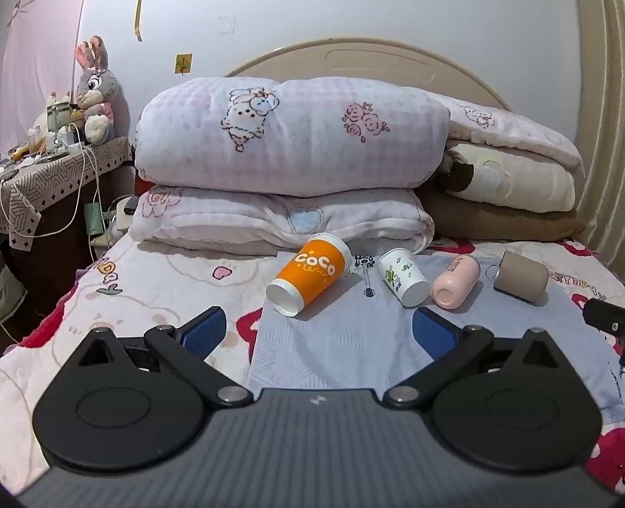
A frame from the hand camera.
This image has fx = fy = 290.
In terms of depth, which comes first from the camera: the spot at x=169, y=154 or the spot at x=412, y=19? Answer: the spot at x=169, y=154
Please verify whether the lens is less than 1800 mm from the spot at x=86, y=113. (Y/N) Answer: Y
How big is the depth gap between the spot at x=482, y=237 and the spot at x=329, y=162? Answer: 188 mm
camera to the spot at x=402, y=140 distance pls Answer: 475 mm
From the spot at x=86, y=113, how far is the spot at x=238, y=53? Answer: 642 mm
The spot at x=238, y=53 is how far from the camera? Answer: 902 mm
